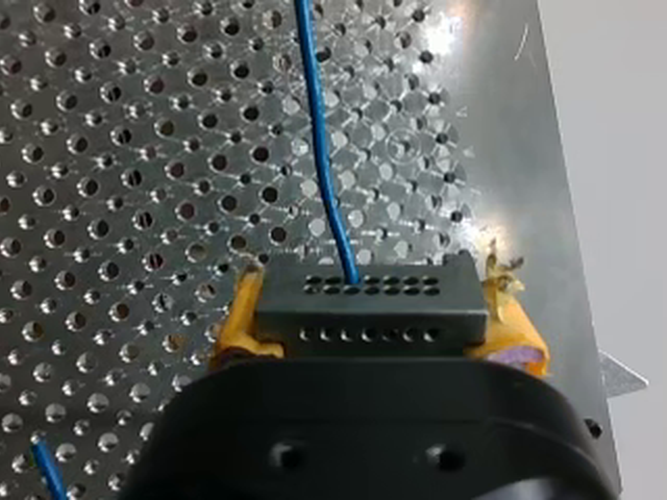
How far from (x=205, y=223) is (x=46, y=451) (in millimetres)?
132

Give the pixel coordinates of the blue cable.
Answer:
(322, 146)

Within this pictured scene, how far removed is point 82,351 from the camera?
30.9 cm

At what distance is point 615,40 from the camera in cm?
34.6

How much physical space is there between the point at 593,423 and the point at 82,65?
1.034 feet

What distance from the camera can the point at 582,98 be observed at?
346mm

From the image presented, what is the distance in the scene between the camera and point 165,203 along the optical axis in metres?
0.308

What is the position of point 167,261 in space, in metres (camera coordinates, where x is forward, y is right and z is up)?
(0.310, -0.080, -0.006)

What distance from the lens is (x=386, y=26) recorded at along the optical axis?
313 millimetres

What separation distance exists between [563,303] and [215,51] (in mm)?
219

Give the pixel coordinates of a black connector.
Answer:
(367,307)

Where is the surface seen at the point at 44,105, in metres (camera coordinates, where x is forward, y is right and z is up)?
(0.303, -0.133, 0.067)

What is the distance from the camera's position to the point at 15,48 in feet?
0.989

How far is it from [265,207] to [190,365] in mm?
87

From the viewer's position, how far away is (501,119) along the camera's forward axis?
0.320 m

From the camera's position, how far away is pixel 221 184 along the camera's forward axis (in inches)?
12.20

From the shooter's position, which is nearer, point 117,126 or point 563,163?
point 117,126
